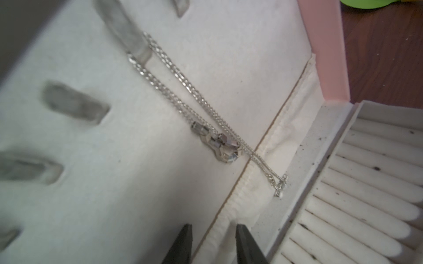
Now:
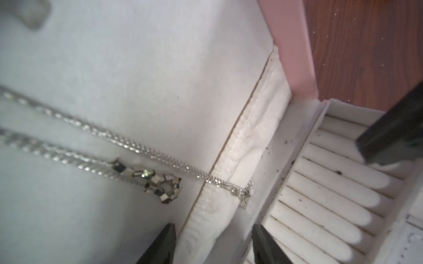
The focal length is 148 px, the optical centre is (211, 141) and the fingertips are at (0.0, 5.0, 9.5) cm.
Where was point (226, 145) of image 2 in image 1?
[270, 130]
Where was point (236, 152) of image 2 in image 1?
[276, 137]
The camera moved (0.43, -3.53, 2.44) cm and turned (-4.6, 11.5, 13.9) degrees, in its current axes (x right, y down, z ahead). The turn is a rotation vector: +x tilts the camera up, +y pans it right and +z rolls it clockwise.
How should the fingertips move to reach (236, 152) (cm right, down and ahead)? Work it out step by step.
Same point in image 1: (276, 137)
Lens distortion: small
With the camera's turn undone = (276, 137) rotated by (4.6, -11.5, -13.9) degrees = (240, 115)
Disparity in y = 115 - 152 = -37 px
Pixels from centre = 115 - 141 = -26 px
Depth = (focal length * move down - pixels from centre * move ahead) / disparity = (148 * (-3.53) - (-26) * 2.44) / (-37) = (-522.44 - (-63.44)) / (-37) = -459 / (-37) = 12.4 cm
Right of the camera = (x - centre x) * depth / focal length = (236 - 211) * 12.4 / 148 = 2.1 cm
Down from the camera = (y - centre y) * depth / focal length = (152 - 141) * 12.4 / 148 = 0.9 cm
Offset = (right, down, depth) - fingertips = (2.1, 0.9, 12.4) - (0.0, 5.0, 9.5) = (2.1, -4.1, 2.9) cm
Between the fingers? no
